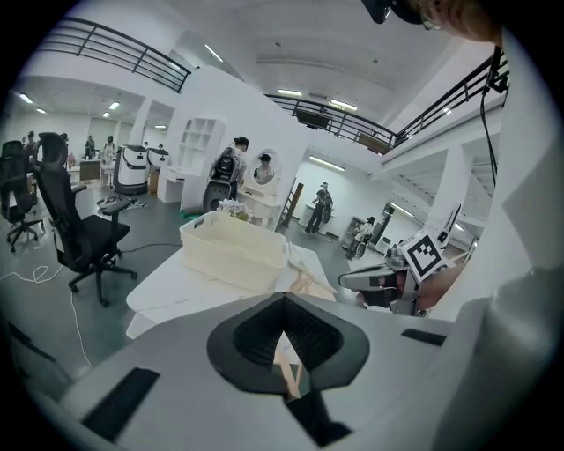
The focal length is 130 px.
depth reading for the spot at column 261, row 145 (metres): 2.11
depth reading for the spot at column 384, row 236 (metres): 4.52
depth reading for the spot at column 191, row 154 (metres): 2.35
depth reading for the spot at column 211, row 135 (metres): 2.07
